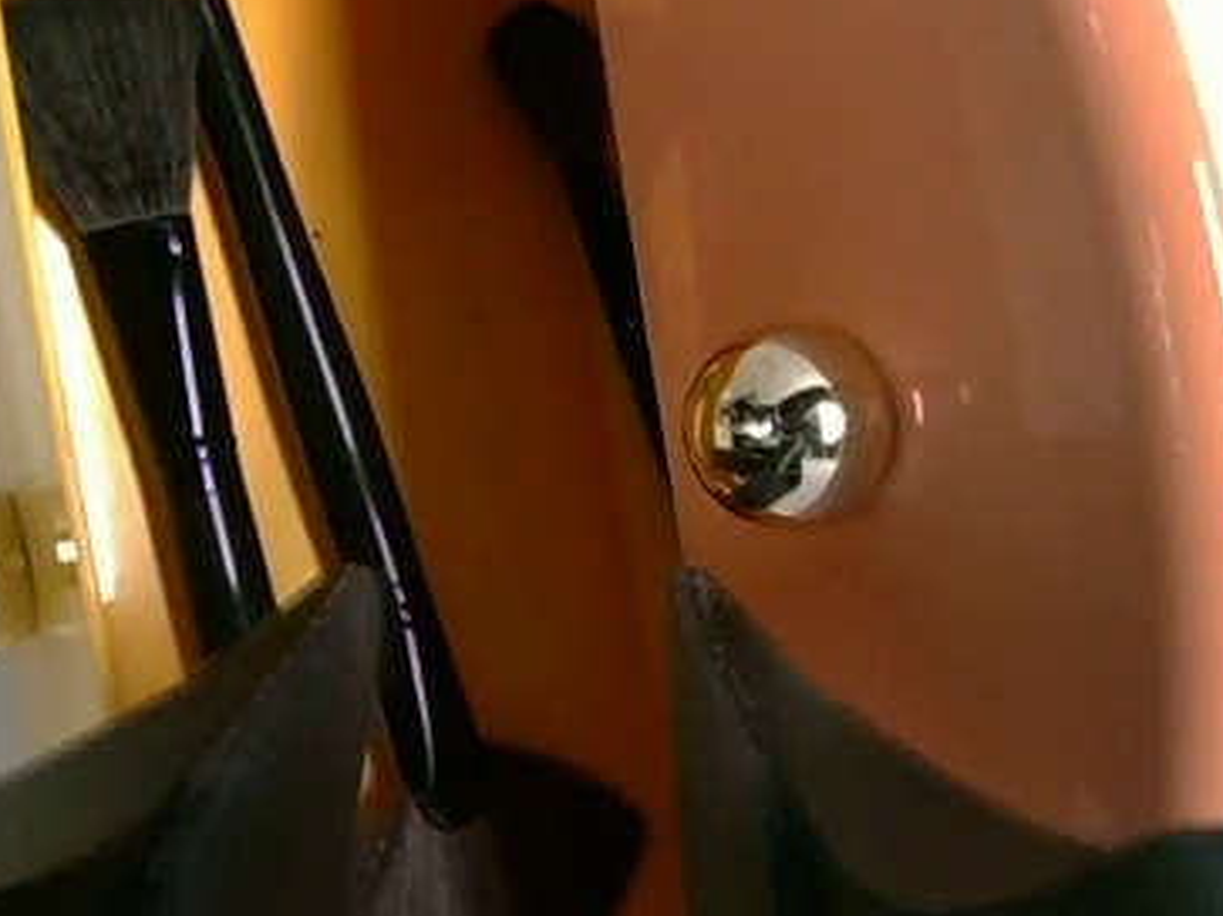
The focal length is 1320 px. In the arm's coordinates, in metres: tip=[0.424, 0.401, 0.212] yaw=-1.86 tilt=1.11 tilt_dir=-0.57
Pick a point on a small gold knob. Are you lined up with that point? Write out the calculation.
Small gold knob: at (786, 429)
Where the gripper would land if lowered vertically: (285, 613)
Gap right in the picture ≈ 0.019 m
Gap up in the picture ≈ 0.017 m
Picture right, in the arm's axes = (cos(yaw), sin(yaw)) = (cos(-1.86), sin(-1.86)) = (-0.285, -0.958)
Picture up, in the arm's axes = (-sin(yaw), cos(yaw)) = (0.958, -0.285)
Move = gap right * picture right + gap up * picture up = 0.019 * (-0.285, -0.958) + 0.017 * (0.958, -0.285) = (0.011, -0.023) m
New position = tip + move = (0.424, 0.401) + (0.011, -0.023) = (0.435, 0.378) m
Length of the move = sqrt(0.011^2 + (-0.023)^2) = 0.025 m
Lined up (within 0.02 m)? 0.025 >= 0.02, so no
